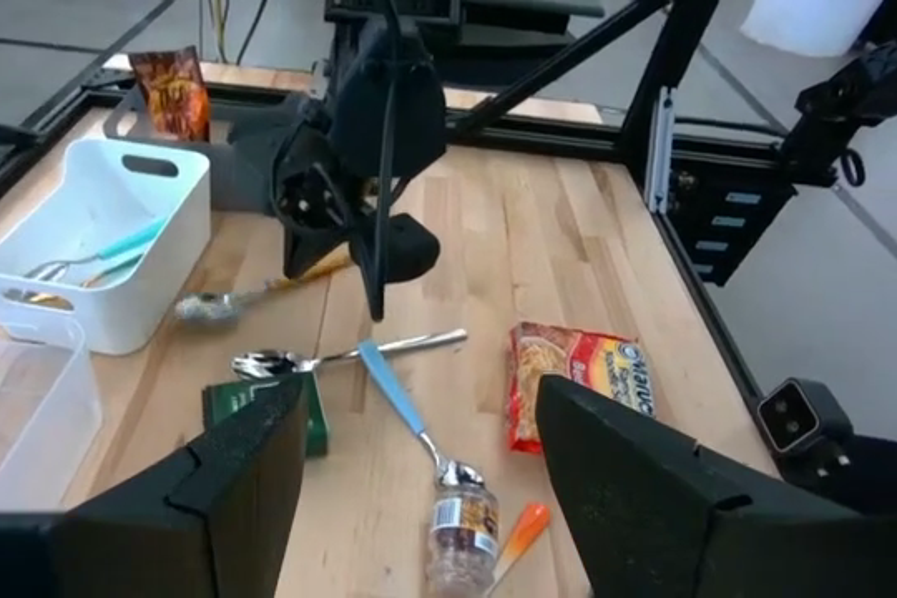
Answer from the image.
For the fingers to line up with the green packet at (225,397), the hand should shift 5 inches to the left.
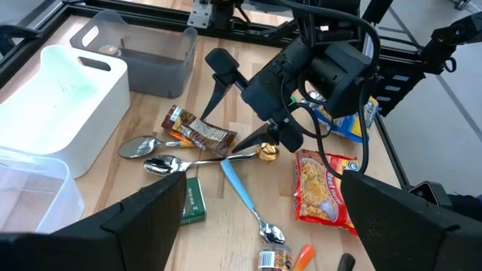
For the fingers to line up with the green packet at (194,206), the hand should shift 3 inches to the left.
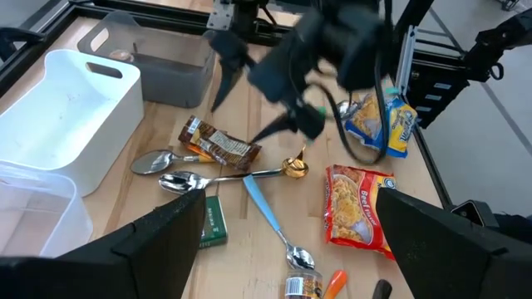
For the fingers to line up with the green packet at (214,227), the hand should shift 3 inches to the left.
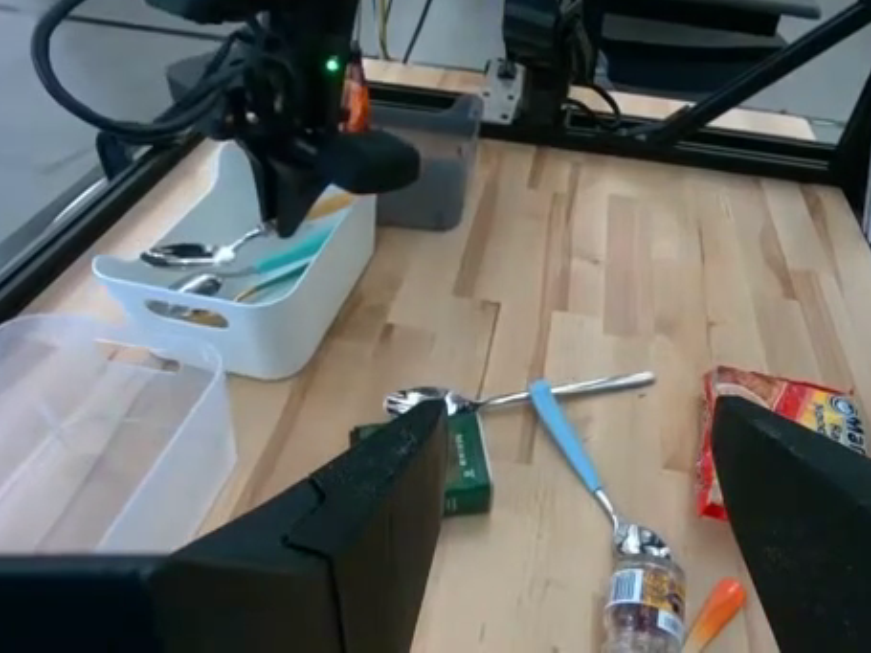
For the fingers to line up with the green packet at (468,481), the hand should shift 2 inches to the left.
